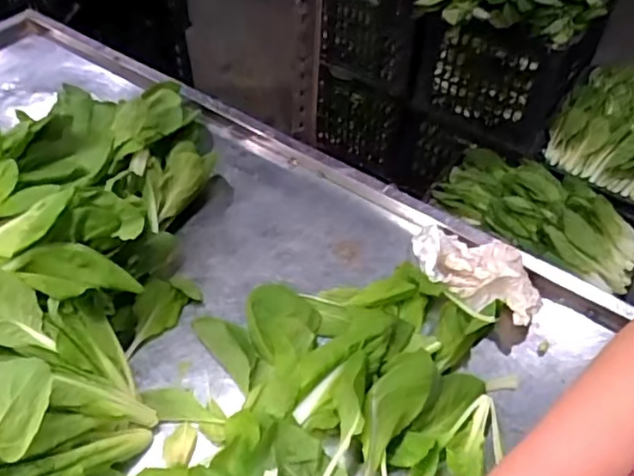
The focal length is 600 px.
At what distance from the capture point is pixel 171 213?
2.202ft

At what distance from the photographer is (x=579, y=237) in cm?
120.1

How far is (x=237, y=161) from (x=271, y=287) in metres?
0.205

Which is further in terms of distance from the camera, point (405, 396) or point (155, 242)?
point (155, 242)

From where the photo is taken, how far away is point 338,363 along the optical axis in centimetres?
56.8

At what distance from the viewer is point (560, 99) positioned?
1382 millimetres

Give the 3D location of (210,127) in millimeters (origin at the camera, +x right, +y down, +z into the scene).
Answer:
(-141, -147, 803)

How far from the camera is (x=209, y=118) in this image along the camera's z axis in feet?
2.636

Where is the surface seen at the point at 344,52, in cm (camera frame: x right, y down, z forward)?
(6.1, -41.9, 137.0)

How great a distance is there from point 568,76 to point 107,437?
1.249 metres

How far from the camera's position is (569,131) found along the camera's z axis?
4.329 feet

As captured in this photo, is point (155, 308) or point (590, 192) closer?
point (155, 308)

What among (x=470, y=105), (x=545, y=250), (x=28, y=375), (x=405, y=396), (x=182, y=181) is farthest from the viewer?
(x=470, y=105)

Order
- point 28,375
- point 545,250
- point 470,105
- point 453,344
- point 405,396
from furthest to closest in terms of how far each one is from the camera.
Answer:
point 470,105 → point 545,250 → point 453,344 → point 405,396 → point 28,375

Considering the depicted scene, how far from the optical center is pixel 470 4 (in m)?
1.133

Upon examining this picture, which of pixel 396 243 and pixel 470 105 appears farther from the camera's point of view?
pixel 470 105

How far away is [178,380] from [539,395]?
35.3cm

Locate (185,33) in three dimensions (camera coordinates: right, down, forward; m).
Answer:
(-0.365, -0.571, 1.686)

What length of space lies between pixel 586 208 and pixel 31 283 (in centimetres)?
108.1

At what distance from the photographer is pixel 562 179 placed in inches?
51.82

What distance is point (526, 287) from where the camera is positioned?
2.027 ft

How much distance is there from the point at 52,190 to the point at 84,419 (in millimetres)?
202

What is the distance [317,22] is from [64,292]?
14.57 inches
